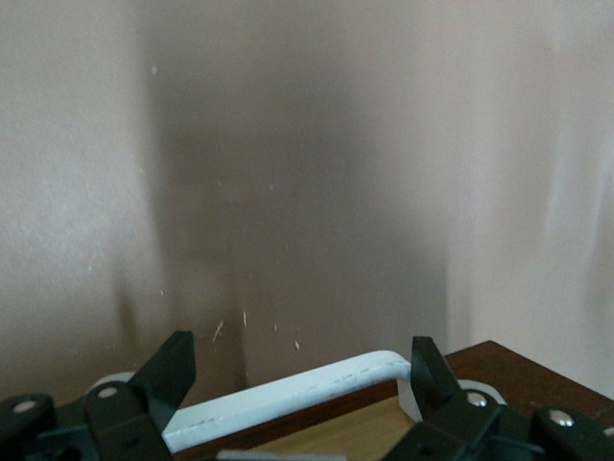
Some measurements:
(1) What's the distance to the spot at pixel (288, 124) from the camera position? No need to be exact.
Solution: 271 millimeters
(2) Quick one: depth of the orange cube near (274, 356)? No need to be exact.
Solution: I'd need a view that shows the orange cube, and this one doesn't.
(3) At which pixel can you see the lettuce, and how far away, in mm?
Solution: The camera can't see the lettuce from here.
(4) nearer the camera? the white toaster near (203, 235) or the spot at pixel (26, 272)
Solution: I don't see any white toaster in this image.
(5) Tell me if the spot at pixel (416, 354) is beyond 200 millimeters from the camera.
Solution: no
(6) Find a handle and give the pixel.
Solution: (288, 398)
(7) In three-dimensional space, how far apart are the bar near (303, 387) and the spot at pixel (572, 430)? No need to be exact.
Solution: 87 millimeters
